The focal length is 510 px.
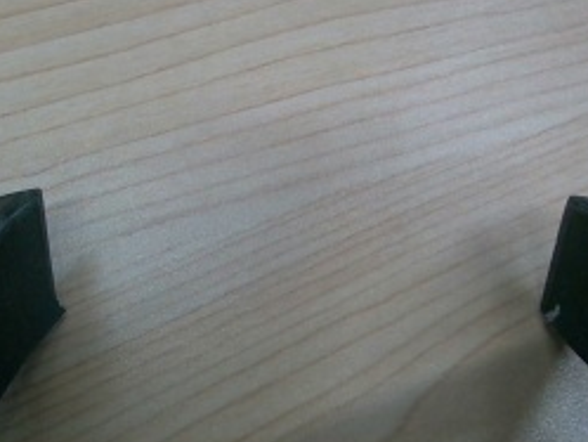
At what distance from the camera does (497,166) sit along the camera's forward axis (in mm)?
116

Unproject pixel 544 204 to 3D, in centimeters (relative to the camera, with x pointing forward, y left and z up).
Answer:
(11.4, -5.3, 0.4)

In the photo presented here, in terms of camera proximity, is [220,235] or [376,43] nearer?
[220,235]

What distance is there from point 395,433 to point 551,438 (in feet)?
0.091

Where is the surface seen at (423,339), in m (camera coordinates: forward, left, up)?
(0.101, -0.024, -0.022)

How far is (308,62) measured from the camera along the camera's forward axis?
0.404ft

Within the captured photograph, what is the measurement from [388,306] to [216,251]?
3.6 cm

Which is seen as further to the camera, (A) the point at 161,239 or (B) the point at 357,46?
(B) the point at 357,46

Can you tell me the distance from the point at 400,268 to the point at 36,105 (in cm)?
8.8

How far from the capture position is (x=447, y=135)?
11.8cm

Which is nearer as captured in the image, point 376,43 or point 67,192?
point 67,192

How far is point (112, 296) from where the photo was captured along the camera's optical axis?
0.322 ft

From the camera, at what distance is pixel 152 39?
12.2 centimetres

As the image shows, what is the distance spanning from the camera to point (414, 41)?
12.8cm

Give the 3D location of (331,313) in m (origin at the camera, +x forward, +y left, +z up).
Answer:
(0.101, -0.007, -0.018)

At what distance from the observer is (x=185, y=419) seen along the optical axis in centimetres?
9.1

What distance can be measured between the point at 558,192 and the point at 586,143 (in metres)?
0.016

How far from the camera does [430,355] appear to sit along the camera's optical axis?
10.0cm

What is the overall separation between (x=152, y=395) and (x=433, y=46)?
102 mm

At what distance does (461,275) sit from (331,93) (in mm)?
50

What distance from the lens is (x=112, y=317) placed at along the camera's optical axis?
97 millimetres
